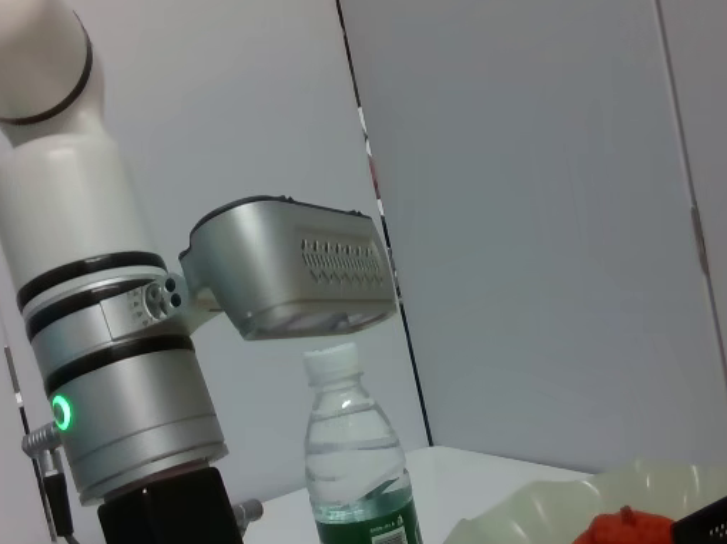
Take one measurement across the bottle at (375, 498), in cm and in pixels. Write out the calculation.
Physical size ≈ 5.7 cm
Edges: (314, 512), (410, 491)
Size in the image = √((410 − 314)² + (512 − 491)²) = 98 px
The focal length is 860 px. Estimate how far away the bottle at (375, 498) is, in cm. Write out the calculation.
Depth = focal length × physical size ÷ size in the image = 860 × 5.7 ÷ 98 = 50.0 cm
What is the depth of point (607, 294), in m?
0.69
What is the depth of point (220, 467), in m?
0.89
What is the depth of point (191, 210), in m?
0.88
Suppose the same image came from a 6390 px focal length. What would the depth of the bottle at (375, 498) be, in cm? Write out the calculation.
Depth = focal length × physical size ÷ size in the image = 6390 × 5.7 ÷ 98 = 371.7 cm
